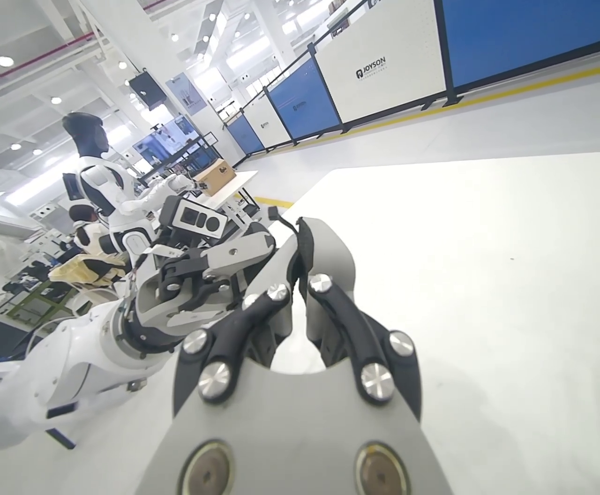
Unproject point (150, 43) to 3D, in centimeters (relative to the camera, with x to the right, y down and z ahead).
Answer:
(-241.7, -282.2, 310.3)

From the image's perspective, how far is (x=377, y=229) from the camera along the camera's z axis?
1.405ft

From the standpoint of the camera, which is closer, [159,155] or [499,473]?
[499,473]

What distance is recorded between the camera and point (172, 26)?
12.195 ft

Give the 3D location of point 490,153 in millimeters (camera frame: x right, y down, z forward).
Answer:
(1161, -522, 1370)

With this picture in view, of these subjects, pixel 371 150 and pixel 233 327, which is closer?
pixel 233 327

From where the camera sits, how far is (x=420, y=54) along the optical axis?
2.044m

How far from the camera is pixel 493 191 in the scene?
345mm

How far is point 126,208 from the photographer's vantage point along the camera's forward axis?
1.088 metres

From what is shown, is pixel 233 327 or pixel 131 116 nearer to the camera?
pixel 233 327

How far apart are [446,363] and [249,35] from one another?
613.5 cm

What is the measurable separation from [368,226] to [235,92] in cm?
565.5

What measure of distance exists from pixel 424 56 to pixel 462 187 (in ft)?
8.052

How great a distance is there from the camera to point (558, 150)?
1132 mm

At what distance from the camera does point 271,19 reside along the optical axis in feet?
13.251

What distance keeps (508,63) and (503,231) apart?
244.8cm

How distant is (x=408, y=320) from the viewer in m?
0.275
